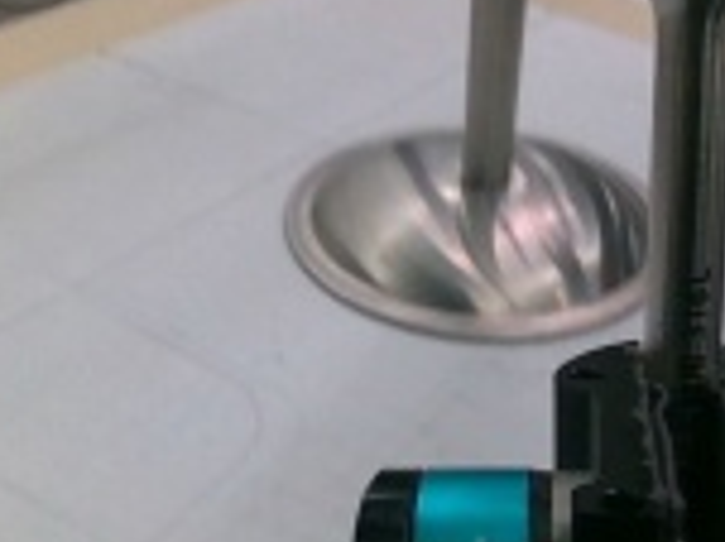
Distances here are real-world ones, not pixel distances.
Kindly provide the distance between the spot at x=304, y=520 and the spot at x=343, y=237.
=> approx. 13.6 centimetres
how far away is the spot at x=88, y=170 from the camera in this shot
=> approx. 43.7 centimetres
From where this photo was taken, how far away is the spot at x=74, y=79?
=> approx. 50.2 centimetres
